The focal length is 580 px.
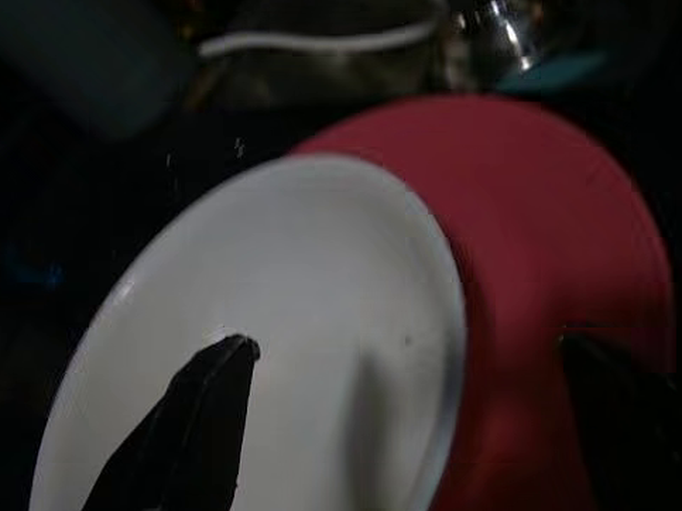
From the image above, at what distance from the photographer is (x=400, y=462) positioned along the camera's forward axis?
15.9cm

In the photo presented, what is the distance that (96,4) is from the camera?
407 mm

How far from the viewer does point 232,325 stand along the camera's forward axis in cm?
22.6

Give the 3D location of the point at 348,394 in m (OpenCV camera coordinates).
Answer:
(0.002, 0.045, 0.185)

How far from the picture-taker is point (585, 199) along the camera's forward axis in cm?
17.4

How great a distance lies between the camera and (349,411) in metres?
0.181

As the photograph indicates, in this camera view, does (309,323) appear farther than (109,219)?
No

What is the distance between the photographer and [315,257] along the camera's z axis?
20.6 centimetres

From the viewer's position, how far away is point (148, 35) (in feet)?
1.437

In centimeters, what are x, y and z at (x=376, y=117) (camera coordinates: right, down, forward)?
(1.6, -6.1, 25.4)

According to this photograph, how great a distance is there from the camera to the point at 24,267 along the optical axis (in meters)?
0.463

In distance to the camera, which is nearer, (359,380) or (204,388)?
(204,388)

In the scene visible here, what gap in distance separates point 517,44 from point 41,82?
1.418 ft

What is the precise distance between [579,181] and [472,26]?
0.459m

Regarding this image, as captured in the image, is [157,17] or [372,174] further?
[157,17]

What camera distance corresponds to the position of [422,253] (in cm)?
15.4

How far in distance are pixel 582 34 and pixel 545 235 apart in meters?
0.484

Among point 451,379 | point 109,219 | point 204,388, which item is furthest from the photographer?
point 109,219

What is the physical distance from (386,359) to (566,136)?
3.70 inches

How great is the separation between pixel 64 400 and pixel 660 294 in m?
0.199

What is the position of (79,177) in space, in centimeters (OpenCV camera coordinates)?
(-22.3, -6.7, 49.8)

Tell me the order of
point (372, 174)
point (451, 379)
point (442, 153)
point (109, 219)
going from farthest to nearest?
1. point (109, 219)
2. point (442, 153)
3. point (372, 174)
4. point (451, 379)

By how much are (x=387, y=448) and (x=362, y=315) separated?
0.044m
